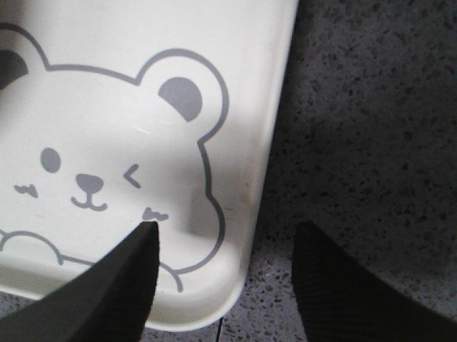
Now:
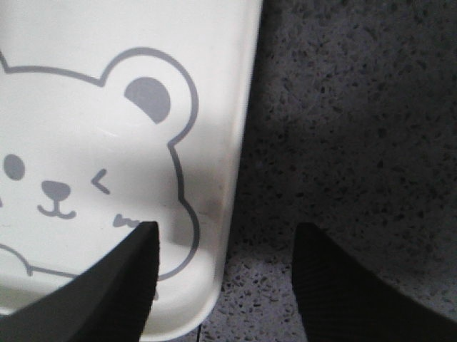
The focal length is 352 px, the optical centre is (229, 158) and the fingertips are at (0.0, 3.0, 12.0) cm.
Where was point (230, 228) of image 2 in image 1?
[255, 224]
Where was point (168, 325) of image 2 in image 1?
[191, 317]
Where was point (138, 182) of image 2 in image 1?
[167, 178]
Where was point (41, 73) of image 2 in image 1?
[80, 71]
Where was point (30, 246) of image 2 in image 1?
[62, 236]
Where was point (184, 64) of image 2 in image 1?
[217, 65]
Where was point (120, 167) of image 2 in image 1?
[150, 163]
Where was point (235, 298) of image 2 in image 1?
[257, 293]
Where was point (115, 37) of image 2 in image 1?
[152, 38]
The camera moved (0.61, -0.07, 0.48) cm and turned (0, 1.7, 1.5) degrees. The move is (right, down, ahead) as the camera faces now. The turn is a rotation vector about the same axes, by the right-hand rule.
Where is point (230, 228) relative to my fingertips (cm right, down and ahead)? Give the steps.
Match in image 1: (255, 224)
Lens distortion: small
Corrected for the turn = (255, 224) rotated by (0, -1.7, -1.5) degrees = (246, 223)
Disparity in x = 246 - 230 = 16 px
Pixels from centre = 246 - 229 = 17 px
Depth = (focal length * move right - pixels from centre * move ahead) / disparity = (352 * 0.61 - 17 * 0.48) / 16 = (214.72 - 8.16) / 16 = 206.56 / 16 = 12.9 cm
Right of the camera = (x - centre x) * depth / focal length = (230 - 229) * 12.9 / 352 = 0.0 cm
Down from the camera = (y - centre y) * depth / focal length = (228 - 158) * 12.9 / 352 = 2.6 cm
Offset = (right, down, depth) - fingertips = (0.0, 2.6, 12.9) - (0.0, 3.0, 12.0) = (0.0, -0.4, 0.9) cm
Is that point where the fingertips would close? maybe
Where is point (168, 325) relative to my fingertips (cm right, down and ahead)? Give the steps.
Match in image 1: (191, 317)
Lens distortion: small
Corrected for the turn = (191, 317) rotated by (0, -1.7, -1.5) degrees = (185, 319)
Disparity in x = 185 - 168 = 17 px
Pixels from centre = 185 - 229 = -44 px
Depth = (focal length * move right - pixels from centre * move ahead) / disparity = (352 * 0.61 - (-44) * 0.48) / 17 = (214.72 - (-21.12)) / 17 = 235.84 / 17 = 13.9 cm
Right of the camera = (x - centre x) * depth / focal length = (168 - 229) * 13.9 / 352 = -2.4 cm
Down from the camera = (y - centre y) * depth / focal length = (325 - 158) * 13.9 / 352 = 6.6 cm
Offset = (right, down, depth) - fingertips = (-2.4, 6.6, 13.9) - (0.0, 3.0, 12.0) = (-2.4, 3.6, 1.9) cm
Is that point where the fingertips would close? no
